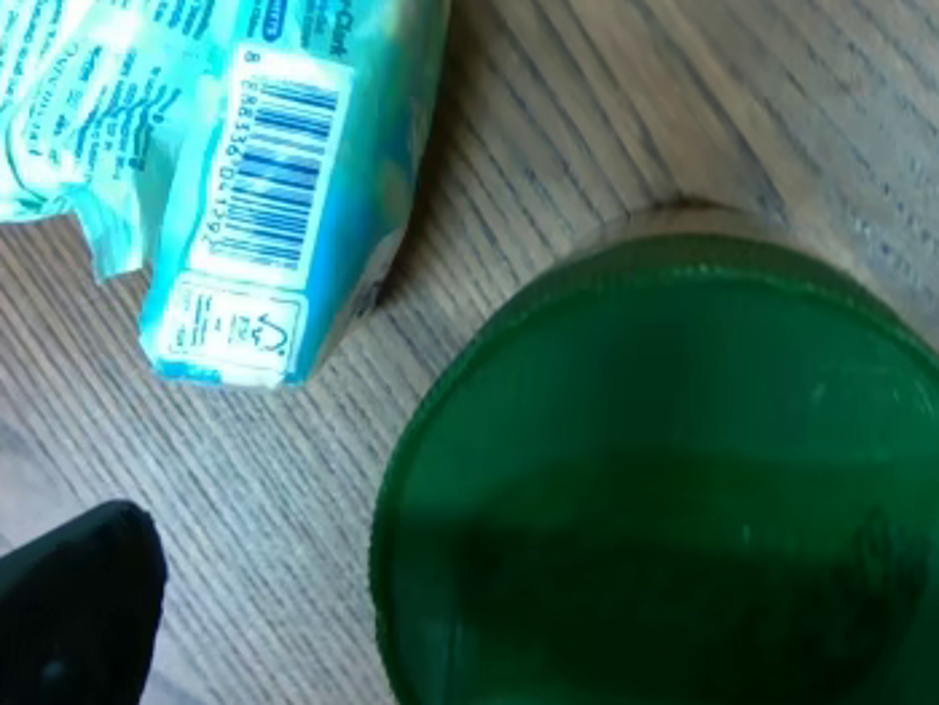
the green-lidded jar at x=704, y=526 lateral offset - right: 1.1 centimetres
